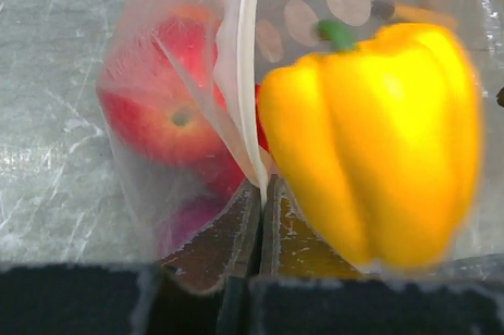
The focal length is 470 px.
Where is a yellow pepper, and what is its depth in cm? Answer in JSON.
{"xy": [372, 114], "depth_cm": 14.7}
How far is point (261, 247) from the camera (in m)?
0.093
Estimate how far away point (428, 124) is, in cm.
14.8
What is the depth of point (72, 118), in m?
0.312
